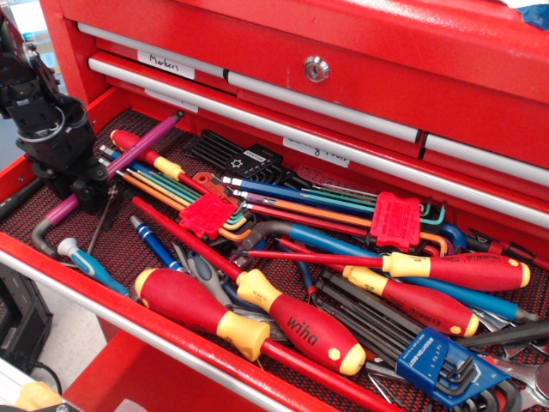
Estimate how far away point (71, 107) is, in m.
0.443
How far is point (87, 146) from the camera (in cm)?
47.2
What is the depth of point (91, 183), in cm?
47.0
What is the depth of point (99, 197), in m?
0.504
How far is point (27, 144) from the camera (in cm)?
47.9
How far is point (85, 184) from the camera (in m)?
0.468
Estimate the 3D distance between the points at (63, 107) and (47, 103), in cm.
3.3
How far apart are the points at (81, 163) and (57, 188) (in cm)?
6.0
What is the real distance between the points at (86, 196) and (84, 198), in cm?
0.6
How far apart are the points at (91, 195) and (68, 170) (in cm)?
3.1
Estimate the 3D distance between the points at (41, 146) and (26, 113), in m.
0.039
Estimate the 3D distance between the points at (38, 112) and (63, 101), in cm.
4.1
